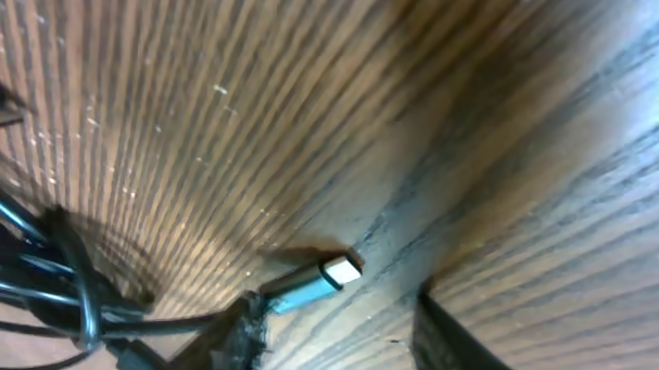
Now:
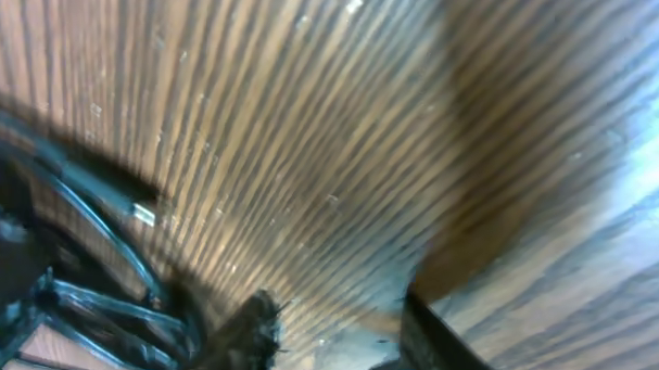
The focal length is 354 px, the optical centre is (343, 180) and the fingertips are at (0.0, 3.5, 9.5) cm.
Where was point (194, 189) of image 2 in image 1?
[53, 89]
